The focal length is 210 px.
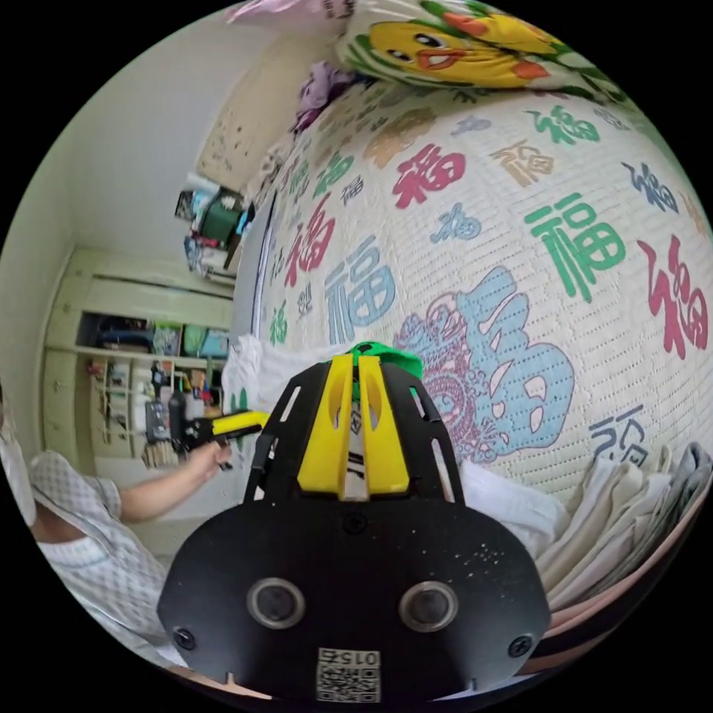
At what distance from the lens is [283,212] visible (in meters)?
0.616

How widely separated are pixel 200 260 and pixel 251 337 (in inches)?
66.83

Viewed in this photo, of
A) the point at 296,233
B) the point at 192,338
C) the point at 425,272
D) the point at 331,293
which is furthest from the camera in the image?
the point at 192,338

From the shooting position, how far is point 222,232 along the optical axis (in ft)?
4.629

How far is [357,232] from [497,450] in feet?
1.077

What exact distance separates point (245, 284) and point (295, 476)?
93.4 centimetres

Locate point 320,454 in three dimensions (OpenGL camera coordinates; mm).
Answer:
(-13, -33, -67)

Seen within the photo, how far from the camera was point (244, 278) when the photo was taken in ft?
2.775

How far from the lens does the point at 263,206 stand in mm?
915

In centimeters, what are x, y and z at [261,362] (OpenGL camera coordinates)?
(-24.8, -1.4, -52.0)

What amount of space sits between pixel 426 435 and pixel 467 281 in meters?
0.159

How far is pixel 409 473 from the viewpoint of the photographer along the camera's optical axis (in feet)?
0.198

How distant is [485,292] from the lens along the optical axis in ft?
0.525

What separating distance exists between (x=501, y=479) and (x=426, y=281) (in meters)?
0.197

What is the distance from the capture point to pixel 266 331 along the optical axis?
52.3cm

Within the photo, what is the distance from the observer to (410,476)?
60 mm

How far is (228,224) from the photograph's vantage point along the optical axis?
4.439ft

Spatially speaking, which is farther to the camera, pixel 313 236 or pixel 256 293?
pixel 256 293

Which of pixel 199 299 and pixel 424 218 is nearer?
pixel 424 218

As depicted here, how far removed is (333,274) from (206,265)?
2.018 m

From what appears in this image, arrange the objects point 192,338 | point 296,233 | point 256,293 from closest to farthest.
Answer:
1. point 296,233
2. point 256,293
3. point 192,338

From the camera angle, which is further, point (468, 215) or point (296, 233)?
point (296, 233)

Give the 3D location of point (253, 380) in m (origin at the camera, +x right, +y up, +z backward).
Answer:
(-0.293, -0.066, -0.555)
